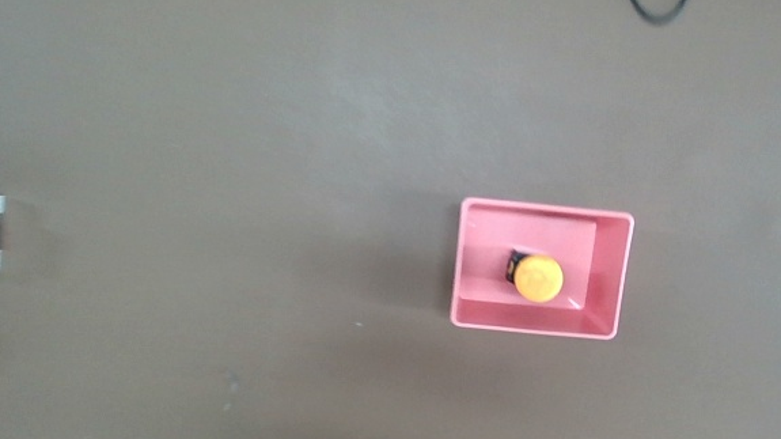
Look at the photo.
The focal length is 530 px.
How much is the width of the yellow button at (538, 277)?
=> 40 millimeters
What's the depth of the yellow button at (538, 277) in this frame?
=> 430 millimeters
